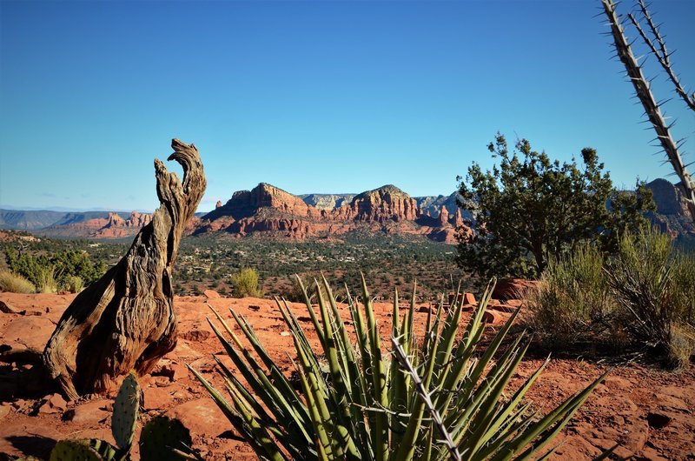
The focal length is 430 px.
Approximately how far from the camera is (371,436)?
181 cm

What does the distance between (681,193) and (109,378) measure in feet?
15.0

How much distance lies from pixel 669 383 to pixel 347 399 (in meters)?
4.44

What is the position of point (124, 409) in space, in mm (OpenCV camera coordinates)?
(-1245, 997, 2418)

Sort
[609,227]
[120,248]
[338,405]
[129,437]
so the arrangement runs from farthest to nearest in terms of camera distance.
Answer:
[120,248] → [609,227] → [129,437] → [338,405]

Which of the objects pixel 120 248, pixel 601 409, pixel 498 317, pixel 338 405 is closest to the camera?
pixel 338 405

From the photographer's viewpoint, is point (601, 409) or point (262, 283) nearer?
point (601, 409)

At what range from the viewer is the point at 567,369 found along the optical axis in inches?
200

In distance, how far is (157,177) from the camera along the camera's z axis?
4344mm

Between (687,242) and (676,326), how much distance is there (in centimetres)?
219

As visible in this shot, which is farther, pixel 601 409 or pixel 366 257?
pixel 366 257

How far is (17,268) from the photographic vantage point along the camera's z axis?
44.4 feet

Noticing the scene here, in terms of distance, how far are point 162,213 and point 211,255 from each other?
56.1 metres

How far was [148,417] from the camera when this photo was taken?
11.5 ft

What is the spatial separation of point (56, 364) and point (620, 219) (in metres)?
15.8

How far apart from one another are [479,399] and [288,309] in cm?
89

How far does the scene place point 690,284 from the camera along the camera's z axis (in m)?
5.70

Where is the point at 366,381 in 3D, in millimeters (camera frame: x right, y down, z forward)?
(79, 635, 1824)

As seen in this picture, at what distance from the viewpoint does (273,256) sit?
60.2 m

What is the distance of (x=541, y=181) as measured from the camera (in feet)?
48.1

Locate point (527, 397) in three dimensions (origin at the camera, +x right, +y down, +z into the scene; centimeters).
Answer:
(173, 159, 415)

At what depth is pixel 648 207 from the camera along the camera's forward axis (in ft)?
47.3

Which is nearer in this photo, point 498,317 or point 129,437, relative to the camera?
point 129,437
